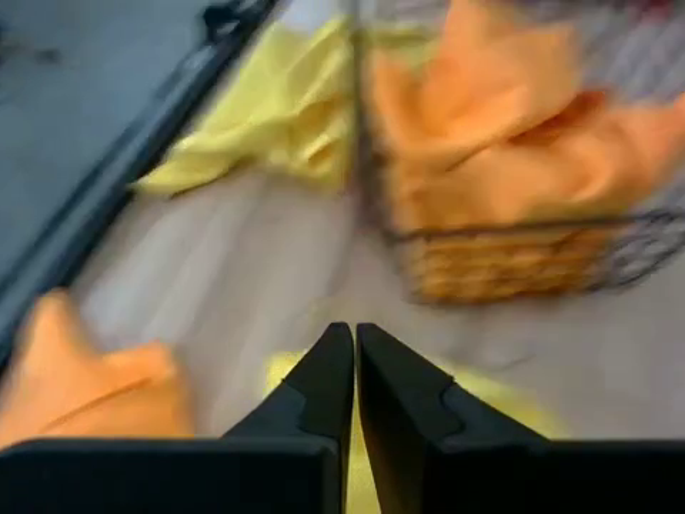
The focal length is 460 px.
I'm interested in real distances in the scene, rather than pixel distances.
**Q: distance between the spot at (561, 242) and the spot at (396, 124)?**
134 millimeters

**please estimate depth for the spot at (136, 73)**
2057 millimeters

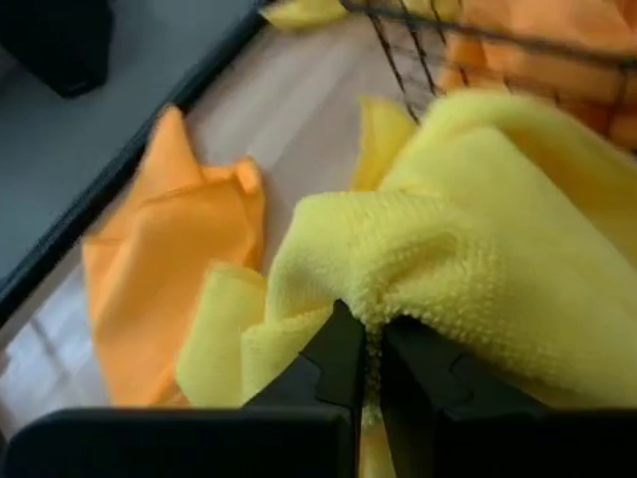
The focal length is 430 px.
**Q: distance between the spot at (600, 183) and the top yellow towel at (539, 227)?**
55 millimeters

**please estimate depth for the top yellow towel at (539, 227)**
109 millimeters

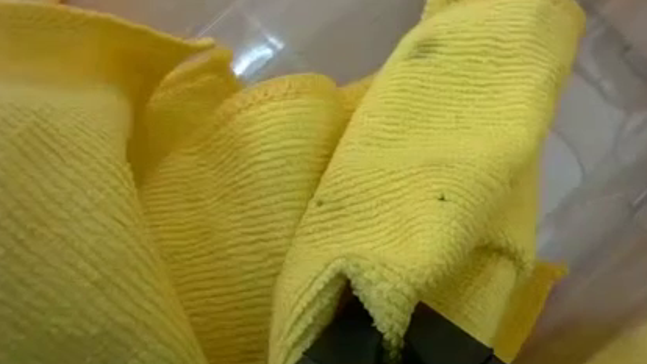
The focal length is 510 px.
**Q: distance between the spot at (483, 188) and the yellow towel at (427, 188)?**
12 millimeters

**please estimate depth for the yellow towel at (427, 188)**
102 millimeters

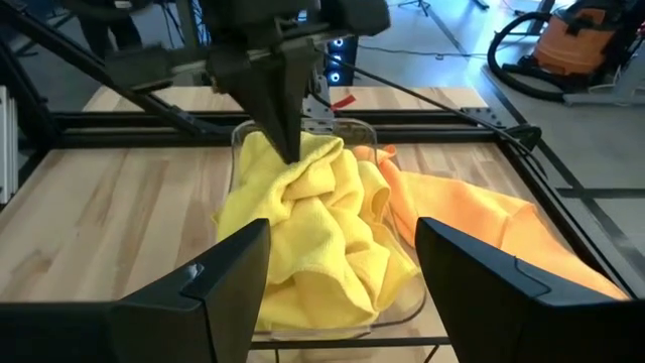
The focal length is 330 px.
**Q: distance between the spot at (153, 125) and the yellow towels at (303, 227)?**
388 millimeters

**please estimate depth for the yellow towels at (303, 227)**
265 millimeters

